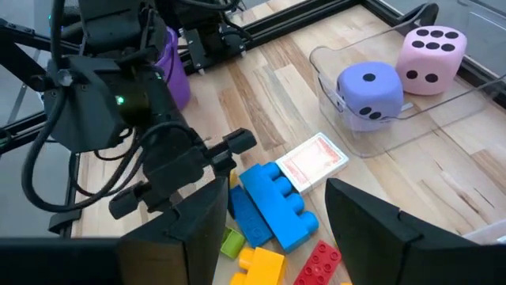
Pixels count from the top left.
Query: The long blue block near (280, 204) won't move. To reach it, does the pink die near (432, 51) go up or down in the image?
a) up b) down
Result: b)
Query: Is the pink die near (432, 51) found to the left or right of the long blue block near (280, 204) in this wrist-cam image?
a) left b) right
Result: b)
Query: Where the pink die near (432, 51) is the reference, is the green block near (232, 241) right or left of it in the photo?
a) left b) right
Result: a)
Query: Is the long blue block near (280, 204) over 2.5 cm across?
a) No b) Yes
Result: b)
